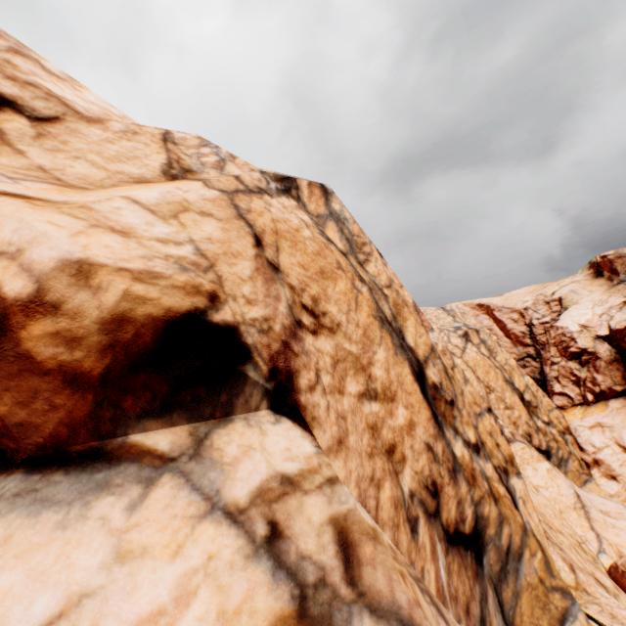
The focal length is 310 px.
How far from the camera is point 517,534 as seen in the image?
889 centimetres

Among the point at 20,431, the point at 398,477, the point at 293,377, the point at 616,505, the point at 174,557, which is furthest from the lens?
the point at 616,505

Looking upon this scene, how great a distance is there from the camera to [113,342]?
3.22m

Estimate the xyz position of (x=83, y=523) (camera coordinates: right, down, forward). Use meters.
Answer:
(-1.92, 1.76, 2.62)

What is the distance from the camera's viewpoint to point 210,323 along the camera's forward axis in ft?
12.8

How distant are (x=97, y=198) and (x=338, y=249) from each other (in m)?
5.80

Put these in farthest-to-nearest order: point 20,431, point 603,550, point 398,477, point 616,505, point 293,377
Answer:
point 616,505 > point 603,550 > point 398,477 > point 293,377 > point 20,431

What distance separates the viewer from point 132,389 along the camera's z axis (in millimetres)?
3381

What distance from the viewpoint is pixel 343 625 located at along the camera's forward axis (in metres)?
2.33

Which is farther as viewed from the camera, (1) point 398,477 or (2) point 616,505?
(2) point 616,505

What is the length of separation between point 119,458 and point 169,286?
188 cm

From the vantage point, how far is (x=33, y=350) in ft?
9.85

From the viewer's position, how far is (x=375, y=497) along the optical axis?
5219mm

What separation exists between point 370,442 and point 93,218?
5.56m

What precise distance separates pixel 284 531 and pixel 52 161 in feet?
20.8

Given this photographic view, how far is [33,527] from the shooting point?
2.55 m

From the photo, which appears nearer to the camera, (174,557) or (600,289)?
(174,557)

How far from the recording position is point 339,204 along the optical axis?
9.97 meters

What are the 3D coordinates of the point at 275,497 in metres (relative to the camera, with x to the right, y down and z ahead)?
(-0.36, 1.79, 3.03)

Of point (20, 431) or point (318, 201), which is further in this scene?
point (318, 201)

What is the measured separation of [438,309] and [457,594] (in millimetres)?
31696

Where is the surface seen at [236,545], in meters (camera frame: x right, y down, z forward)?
(-0.65, 1.97, 2.65)

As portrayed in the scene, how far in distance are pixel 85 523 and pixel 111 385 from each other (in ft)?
3.98
